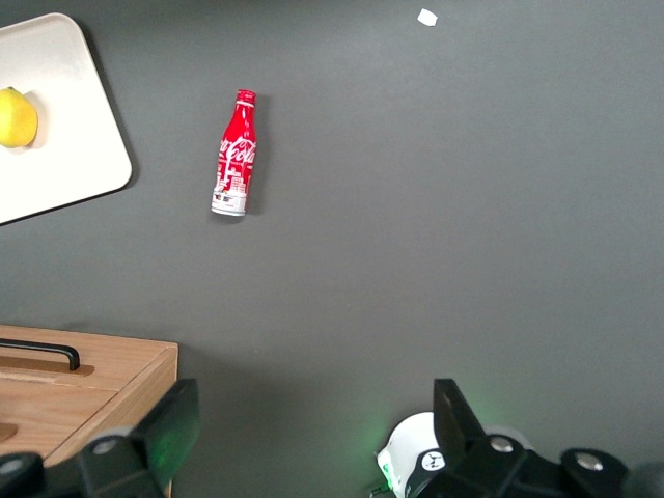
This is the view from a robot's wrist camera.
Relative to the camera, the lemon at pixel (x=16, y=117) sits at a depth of 0.59 m.
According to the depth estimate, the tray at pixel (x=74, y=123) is 0.63 m from the camera.
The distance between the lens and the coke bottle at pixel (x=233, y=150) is 0.60 m.
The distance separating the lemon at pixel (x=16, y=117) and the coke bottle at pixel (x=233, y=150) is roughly 0.32 m.
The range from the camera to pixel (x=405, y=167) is 0.65 m.
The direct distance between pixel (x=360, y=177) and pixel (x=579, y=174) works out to 0.36 m.
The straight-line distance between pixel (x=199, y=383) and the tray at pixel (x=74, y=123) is 0.47 m.
